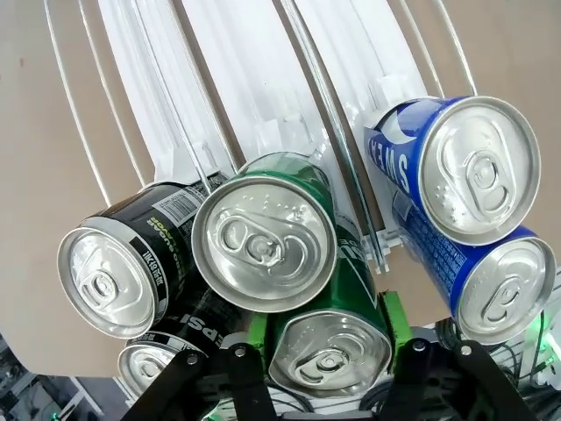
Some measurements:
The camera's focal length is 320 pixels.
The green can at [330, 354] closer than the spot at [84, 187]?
Yes.
